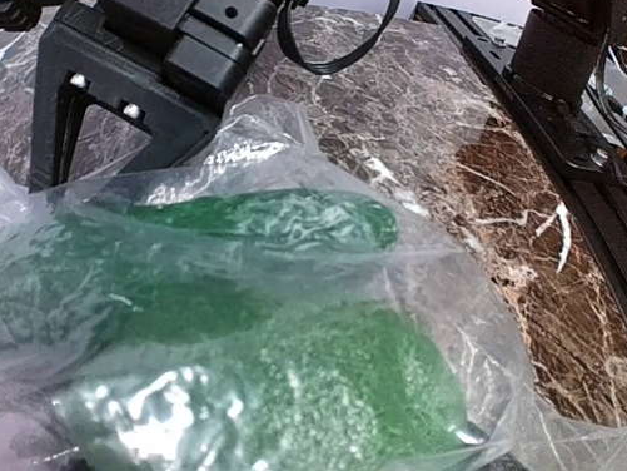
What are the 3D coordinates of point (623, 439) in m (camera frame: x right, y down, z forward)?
(0.119, 0.077, 0.122)

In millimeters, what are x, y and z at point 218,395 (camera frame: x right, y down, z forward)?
(-18, 31, 77)

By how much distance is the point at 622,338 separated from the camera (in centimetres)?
15.5

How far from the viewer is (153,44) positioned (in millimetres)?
108

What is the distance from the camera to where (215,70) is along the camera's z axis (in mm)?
100

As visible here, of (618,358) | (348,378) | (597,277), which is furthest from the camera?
(597,277)

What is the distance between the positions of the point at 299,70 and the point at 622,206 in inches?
8.93

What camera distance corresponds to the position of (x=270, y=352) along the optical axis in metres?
0.084

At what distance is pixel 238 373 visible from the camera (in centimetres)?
8.0

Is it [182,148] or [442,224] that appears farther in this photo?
[442,224]

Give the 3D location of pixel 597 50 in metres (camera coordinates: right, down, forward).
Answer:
(0.194, -0.121, 0.228)

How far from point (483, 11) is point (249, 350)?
544mm

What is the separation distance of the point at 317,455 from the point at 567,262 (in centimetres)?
16.4

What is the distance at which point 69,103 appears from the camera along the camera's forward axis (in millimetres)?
121

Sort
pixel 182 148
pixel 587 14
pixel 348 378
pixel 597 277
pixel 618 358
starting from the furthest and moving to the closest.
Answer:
pixel 587 14
pixel 597 277
pixel 618 358
pixel 182 148
pixel 348 378

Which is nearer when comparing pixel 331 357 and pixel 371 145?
pixel 331 357

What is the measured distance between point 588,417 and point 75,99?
0.215 metres

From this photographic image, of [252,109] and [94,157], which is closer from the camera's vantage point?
[94,157]

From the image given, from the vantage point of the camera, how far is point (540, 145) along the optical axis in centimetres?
25.2

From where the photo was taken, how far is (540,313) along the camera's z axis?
15.9 cm

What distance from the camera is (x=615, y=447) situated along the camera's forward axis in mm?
120

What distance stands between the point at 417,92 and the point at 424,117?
3.2cm

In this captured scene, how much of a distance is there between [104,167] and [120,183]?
6.3 cm
